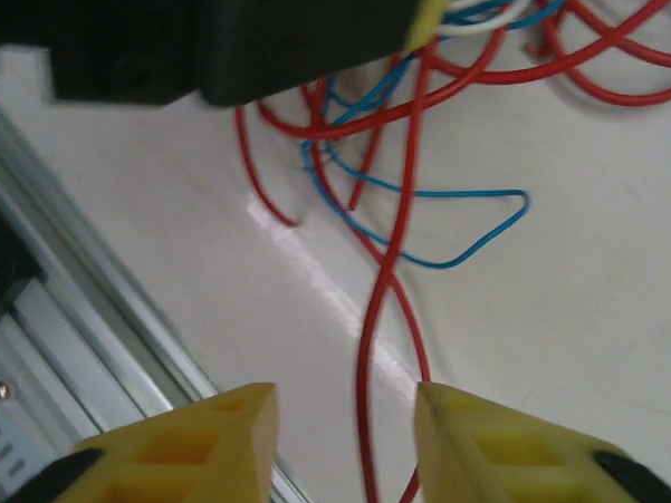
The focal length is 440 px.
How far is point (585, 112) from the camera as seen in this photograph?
13.2cm

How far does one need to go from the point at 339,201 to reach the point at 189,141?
0.07 meters

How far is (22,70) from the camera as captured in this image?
0.642 ft

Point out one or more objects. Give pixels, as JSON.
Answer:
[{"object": "single red strand", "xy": [364, 350]}]

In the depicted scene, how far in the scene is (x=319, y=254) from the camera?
0.17 meters

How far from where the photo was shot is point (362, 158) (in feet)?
0.51

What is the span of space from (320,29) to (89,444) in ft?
0.23

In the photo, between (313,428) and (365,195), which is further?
(313,428)

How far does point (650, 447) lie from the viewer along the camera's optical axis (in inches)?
5.55

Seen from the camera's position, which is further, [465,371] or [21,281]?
[21,281]

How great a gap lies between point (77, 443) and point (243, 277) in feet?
0.44

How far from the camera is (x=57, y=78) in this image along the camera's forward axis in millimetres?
56

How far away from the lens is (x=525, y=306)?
14.6cm

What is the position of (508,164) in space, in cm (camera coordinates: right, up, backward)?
(5.6, 2.8, -14.1)

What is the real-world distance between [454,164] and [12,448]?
0.27m

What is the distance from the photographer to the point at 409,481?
17.0cm

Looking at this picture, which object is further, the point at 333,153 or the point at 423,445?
the point at 333,153

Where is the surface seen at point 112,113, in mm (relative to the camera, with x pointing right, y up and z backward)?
(-95, 59, -185)
